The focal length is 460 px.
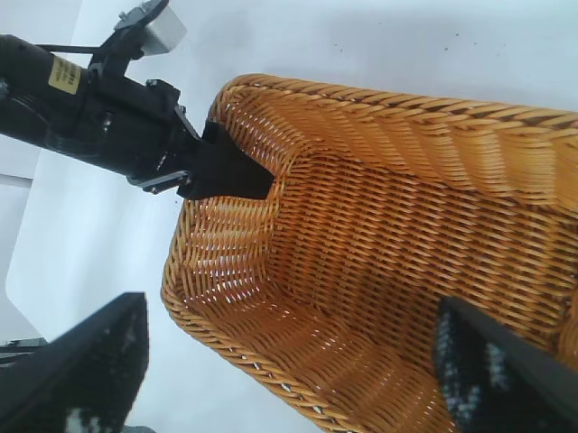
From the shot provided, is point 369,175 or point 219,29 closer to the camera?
point 369,175

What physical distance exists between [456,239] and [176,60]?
35.3 cm

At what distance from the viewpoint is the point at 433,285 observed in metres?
0.30

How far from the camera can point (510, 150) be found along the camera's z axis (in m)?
0.25

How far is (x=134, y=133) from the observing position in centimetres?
26.9

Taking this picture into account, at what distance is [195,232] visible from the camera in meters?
0.34

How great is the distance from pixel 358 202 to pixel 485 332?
245 mm

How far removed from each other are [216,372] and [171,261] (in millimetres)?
121

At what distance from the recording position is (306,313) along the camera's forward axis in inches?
13.68

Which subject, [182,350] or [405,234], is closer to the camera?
[405,234]

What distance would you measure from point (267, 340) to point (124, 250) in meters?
0.25

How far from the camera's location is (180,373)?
41.9 cm

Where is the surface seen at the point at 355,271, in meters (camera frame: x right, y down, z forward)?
(0.046, 0.048, 0.333)

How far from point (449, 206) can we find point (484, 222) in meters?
0.02

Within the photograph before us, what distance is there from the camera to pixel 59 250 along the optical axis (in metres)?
0.57

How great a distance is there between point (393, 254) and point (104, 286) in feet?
1.10

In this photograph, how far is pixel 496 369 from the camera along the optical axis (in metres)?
0.09

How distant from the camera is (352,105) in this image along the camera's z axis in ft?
0.88

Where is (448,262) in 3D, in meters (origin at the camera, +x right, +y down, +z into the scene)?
(0.100, 0.036, 0.297)

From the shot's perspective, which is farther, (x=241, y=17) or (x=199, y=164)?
(x=241, y=17)

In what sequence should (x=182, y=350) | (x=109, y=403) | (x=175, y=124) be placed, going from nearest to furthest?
1. (x=109, y=403)
2. (x=175, y=124)
3. (x=182, y=350)

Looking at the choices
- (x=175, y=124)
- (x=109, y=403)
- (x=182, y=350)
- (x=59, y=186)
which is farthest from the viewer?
(x=59, y=186)

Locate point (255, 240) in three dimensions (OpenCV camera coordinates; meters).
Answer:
(-0.030, 0.028, 0.379)
